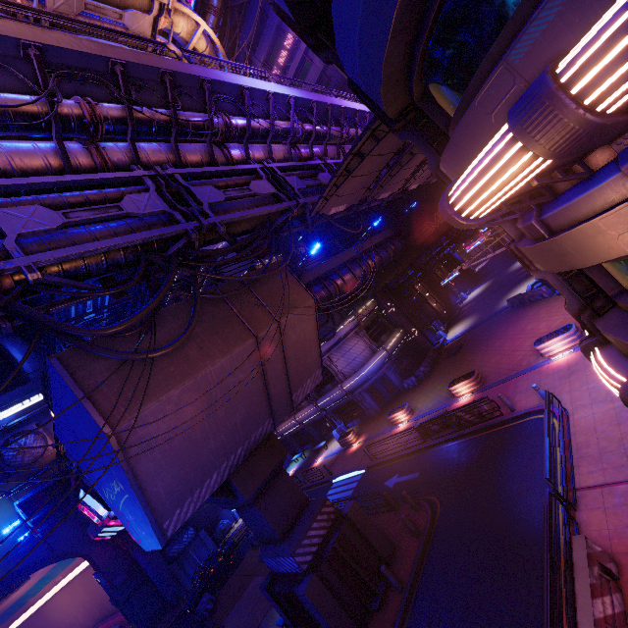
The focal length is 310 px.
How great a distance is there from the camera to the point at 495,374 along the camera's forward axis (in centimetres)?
2052

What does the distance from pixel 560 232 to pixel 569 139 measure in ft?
6.92

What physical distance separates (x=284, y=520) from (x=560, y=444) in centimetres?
1131

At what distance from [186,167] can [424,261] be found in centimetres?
2877

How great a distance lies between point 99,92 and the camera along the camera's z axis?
907cm

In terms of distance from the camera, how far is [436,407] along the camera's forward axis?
2284 cm

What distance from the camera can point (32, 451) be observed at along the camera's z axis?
3281 cm

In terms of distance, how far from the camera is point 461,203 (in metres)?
5.19

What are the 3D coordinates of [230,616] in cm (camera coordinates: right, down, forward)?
(-523, 1887, 1958)

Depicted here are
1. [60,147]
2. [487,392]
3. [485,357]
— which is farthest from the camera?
[485,357]

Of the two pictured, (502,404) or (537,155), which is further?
(502,404)

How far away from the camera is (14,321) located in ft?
24.0

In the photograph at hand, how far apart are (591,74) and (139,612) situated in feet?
142

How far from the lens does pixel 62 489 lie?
18141 mm

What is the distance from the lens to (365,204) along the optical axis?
2027 cm

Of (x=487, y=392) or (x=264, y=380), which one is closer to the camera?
(x=264, y=380)

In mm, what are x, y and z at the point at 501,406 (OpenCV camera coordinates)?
(10136, 5002, 16938)

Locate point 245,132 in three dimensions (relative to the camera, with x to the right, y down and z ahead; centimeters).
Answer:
(-285, -757, 1313)

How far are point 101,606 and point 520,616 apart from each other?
169 ft

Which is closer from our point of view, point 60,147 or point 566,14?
point 566,14

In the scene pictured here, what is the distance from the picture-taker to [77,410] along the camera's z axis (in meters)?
9.06

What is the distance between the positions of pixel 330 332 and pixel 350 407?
891 cm

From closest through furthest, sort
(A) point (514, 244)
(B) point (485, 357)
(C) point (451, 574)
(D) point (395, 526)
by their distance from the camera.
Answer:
(A) point (514, 244) → (C) point (451, 574) → (D) point (395, 526) → (B) point (485, 357)
